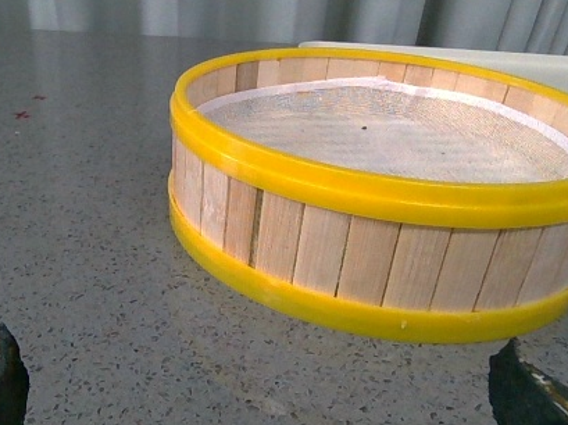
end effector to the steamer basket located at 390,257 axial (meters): 0.097
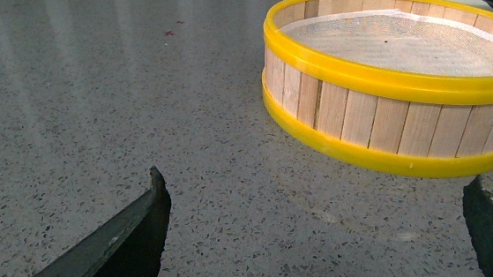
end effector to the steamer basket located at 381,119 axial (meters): 0.101
